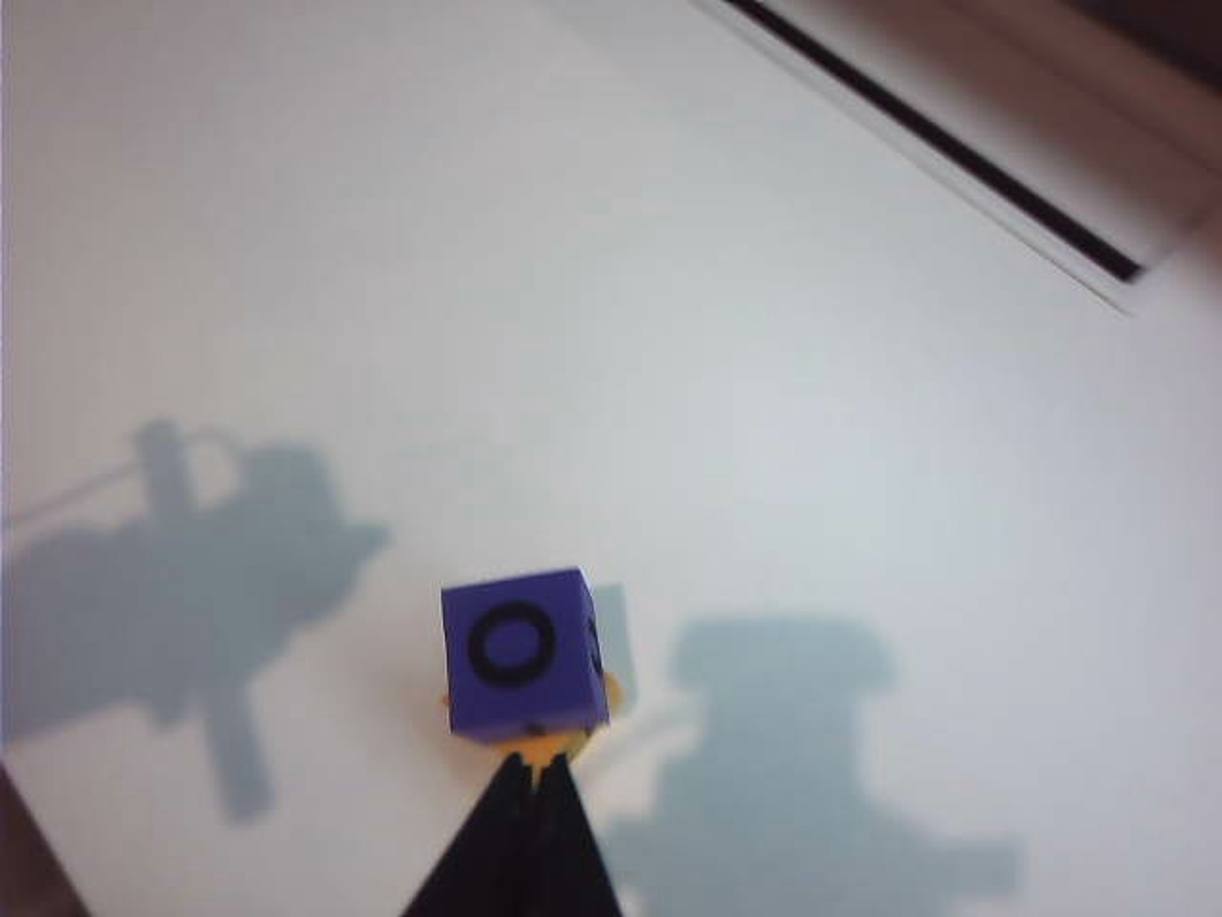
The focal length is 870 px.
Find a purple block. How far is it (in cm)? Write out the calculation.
Position in the image: (524, 660)
Edge pixels: (510, 579), (531, 732)
Span in pixels = sqrt((531 - 510)**2 + (732 - 579)**2) = 154 px
Physical span ~ 5.3 cm
Depth = focal length * physical span / span in pixels = 870 * 5.3 / 154 = 29.9 cm
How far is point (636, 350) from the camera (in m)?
0.458
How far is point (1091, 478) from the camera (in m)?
0.410
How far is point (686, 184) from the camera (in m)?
0.497
